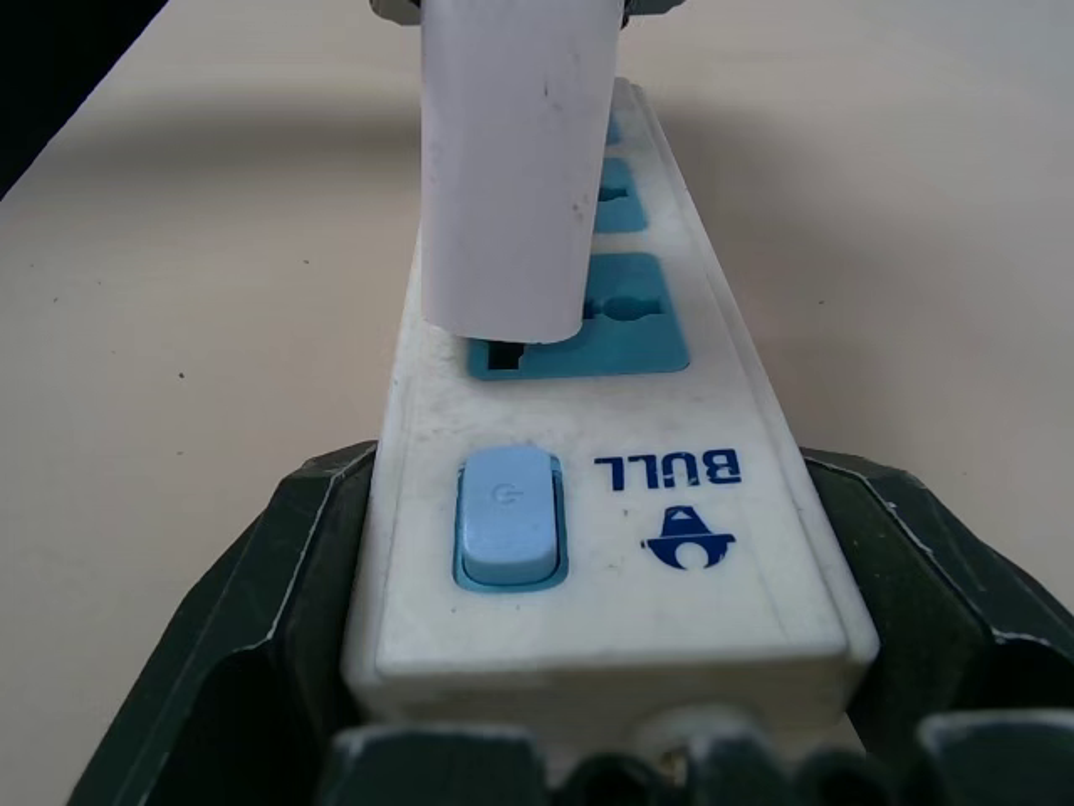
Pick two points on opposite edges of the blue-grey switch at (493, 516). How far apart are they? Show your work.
Real span ≈ 1.1 cm
Opposite edges: (458, 516), (556, 516)
Span in the image = 556 - 458 = 98 px
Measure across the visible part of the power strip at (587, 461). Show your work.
Real span ≈ 5.6 cm
Opposite edges: (362, 558), (769, 384)
Span in the image = sqrt((769 - 362)^2 + (558 - 384)^2) = 443 px
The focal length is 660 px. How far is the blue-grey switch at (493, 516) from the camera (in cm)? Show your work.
Depth = focal length * real span / span in the image = 660 * 1.1 / 98 = 7.4 cm
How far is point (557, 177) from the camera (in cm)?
7.5
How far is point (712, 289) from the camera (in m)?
0.107
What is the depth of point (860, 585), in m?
0.071
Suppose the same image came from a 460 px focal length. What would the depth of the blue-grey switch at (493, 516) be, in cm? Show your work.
Depth = focal length * real span / span in the image = 460 * 1.1 / 98 = 5.2 cm
